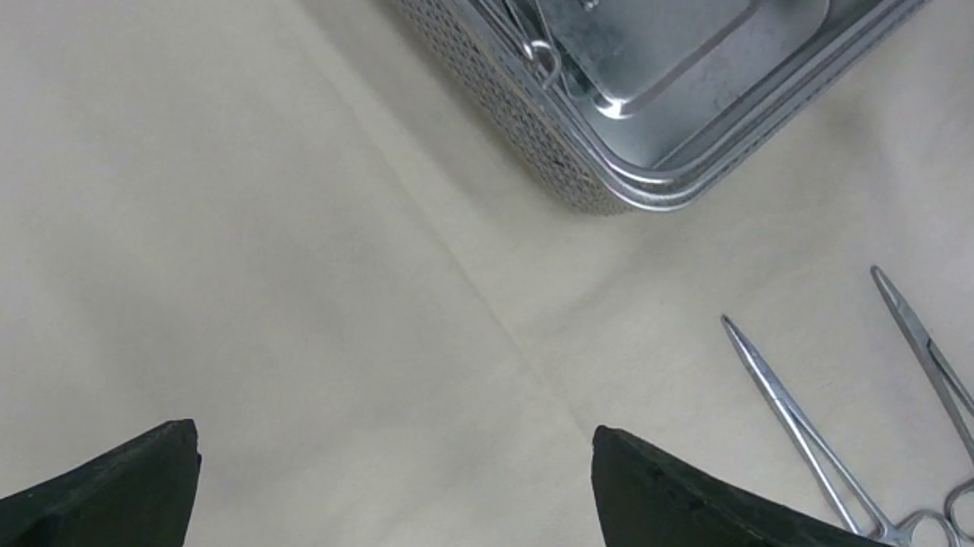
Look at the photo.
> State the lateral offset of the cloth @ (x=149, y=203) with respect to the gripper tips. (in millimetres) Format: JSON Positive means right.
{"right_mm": -108}
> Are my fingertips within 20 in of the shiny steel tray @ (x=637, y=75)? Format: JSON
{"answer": true}
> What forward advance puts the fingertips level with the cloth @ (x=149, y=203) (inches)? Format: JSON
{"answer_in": 6.1}
